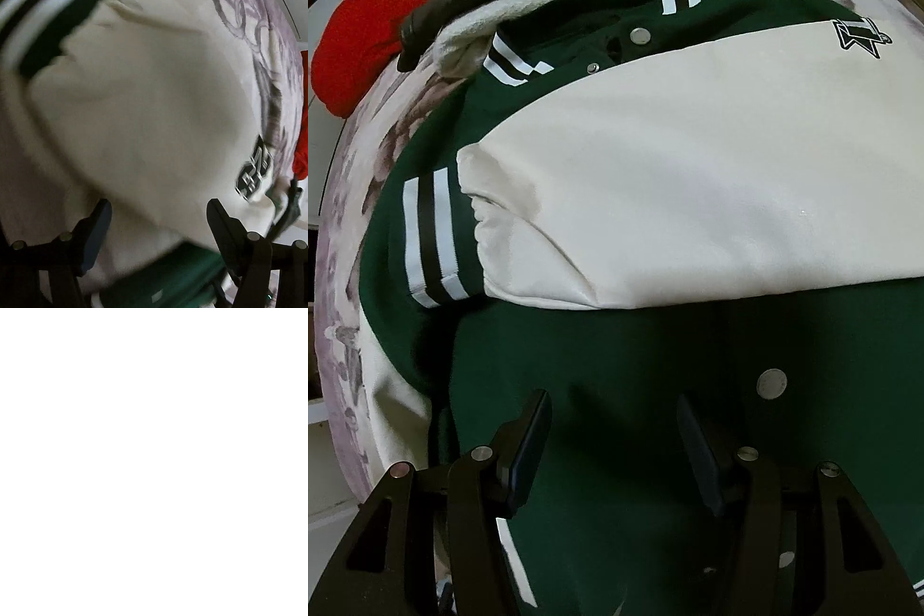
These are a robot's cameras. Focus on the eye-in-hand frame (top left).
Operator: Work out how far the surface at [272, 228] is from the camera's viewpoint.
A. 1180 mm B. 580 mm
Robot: B
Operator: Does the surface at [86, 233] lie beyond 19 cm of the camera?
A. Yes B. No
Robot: B
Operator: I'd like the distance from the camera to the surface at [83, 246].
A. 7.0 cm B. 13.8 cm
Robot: A
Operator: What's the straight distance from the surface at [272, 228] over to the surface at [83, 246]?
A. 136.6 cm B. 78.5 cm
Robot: B
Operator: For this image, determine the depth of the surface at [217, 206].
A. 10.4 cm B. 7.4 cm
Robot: A
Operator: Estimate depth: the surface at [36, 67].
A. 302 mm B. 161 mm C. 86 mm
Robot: C
